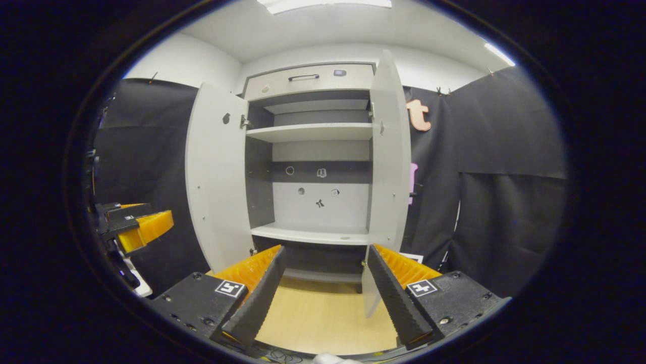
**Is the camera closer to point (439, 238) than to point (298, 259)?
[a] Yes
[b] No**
b

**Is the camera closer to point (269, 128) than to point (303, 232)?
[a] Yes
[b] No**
a

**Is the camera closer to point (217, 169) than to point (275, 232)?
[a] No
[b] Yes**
b

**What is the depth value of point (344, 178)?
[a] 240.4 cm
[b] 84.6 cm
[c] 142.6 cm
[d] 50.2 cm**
b

